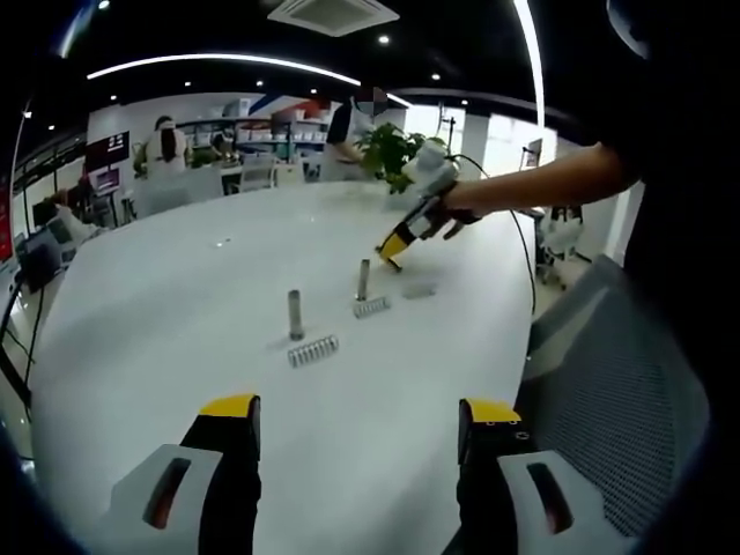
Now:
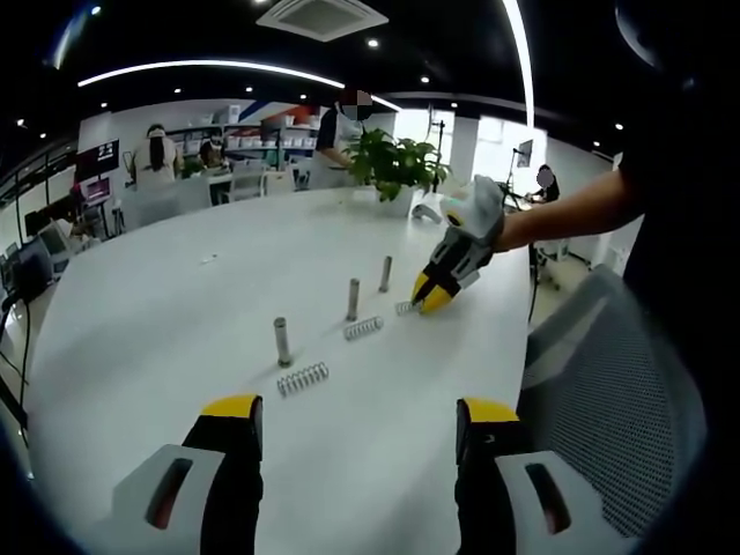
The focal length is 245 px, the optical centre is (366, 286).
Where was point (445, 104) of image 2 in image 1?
[456, 101]
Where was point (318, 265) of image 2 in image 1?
[328, 250]
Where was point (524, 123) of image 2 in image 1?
[534, 122]
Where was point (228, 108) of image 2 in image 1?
[238, 101]
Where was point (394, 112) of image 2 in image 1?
[405, 108]
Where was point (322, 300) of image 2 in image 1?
[332, 281]
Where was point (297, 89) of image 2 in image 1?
[308, 84]
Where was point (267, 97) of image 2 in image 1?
[278, 91]
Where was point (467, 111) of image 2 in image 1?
[478, 109]
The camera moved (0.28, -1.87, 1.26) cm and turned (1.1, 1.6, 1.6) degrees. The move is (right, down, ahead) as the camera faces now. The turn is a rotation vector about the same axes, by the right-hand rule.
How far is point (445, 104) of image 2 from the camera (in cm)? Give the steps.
Same point in image 1: (456, 101)
Lens distortion: too large to triangulate
Depth by eye ~ 403.6 cm
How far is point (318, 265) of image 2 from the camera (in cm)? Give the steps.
Same point in image 1: (328, 250)
Lens distortion: small
Corrected for the turn = (328, 250) rotated by (-1.1, -1.6, -1.6) degrees = (320, 256)
Disparity in y = 256 - 265 = -9 px, too small to triangulate
Depth by eye ~ 45.8 cm
